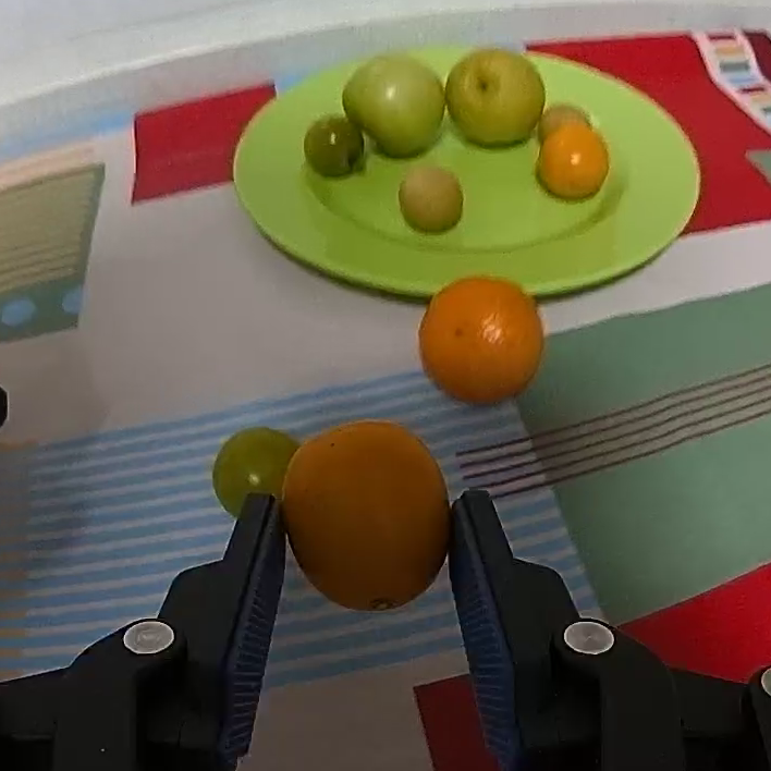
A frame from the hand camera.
width of the smaller orange near (479, 334): 0.039m
